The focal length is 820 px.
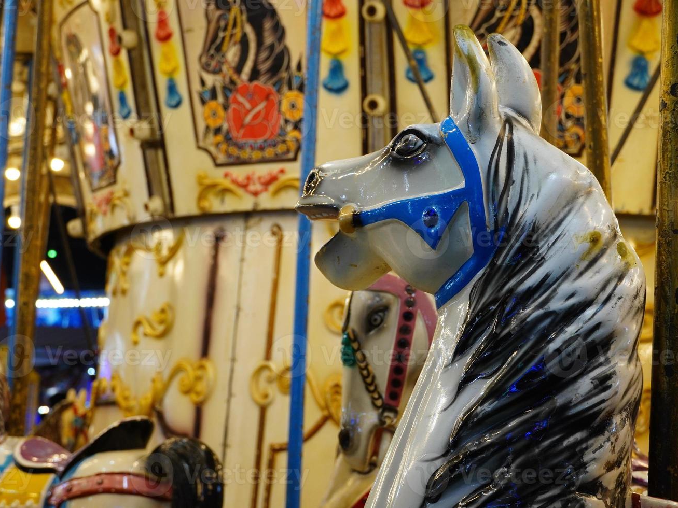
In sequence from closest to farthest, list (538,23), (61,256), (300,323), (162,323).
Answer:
1. (300,323)
2. (538,23)
3. (162,323)
4. (61,256)

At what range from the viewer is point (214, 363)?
3.47 metres

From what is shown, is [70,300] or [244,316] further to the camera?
[70,300]

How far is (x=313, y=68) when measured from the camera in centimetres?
241

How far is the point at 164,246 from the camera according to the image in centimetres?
367

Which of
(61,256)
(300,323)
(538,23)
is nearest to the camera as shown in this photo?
(300,323)

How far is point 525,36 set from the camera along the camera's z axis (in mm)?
3086

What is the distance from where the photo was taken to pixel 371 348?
1.87 meters

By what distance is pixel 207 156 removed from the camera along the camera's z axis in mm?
3564

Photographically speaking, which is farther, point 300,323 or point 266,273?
point 266,273

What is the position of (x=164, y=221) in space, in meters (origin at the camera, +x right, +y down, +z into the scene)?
(-0.78, -0.15, 3.69)

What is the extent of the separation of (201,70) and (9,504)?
1978 millimetres

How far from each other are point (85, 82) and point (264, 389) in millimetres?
1794

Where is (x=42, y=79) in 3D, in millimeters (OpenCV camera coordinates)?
(-1172, -689, 3237)

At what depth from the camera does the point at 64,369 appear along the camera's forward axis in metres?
10.1

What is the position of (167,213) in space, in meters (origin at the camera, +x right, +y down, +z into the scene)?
(-0.75, -0.18, 3.60)

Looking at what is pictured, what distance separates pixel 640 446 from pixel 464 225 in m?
2.36

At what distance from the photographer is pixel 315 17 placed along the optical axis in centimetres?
247

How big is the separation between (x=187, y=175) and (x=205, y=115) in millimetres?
270

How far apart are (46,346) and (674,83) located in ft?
28.2

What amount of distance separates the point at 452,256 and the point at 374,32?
2473 millimetres

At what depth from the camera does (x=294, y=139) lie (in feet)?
11.3
